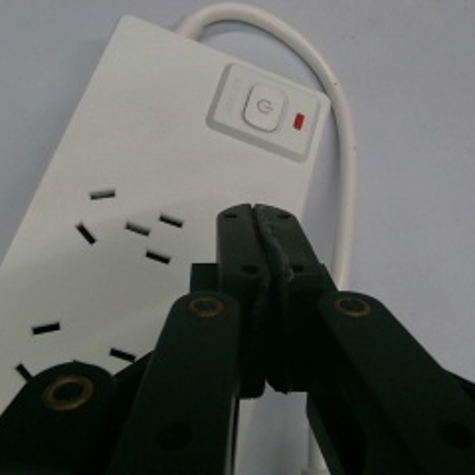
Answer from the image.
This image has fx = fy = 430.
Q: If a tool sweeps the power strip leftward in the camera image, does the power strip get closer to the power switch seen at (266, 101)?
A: no
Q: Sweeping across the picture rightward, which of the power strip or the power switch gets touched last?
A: the power switch
